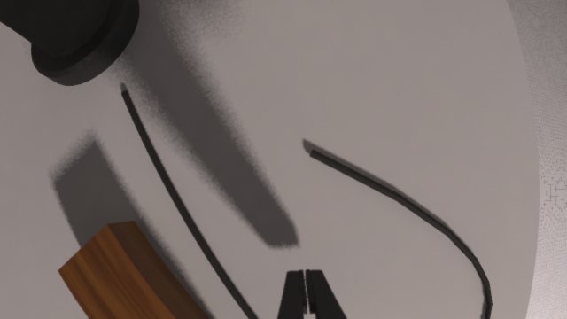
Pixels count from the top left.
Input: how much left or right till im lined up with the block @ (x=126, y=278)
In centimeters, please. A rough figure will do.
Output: left: 9 centimeters
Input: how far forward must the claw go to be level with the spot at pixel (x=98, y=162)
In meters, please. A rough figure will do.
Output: about 0.03 meters
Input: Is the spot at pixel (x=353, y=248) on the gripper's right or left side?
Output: right
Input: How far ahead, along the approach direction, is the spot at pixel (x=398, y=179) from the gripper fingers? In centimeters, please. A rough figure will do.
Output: about 3 centimeters
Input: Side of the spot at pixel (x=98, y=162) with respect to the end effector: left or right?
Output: left
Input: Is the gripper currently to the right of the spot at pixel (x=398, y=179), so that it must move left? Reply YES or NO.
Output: NO
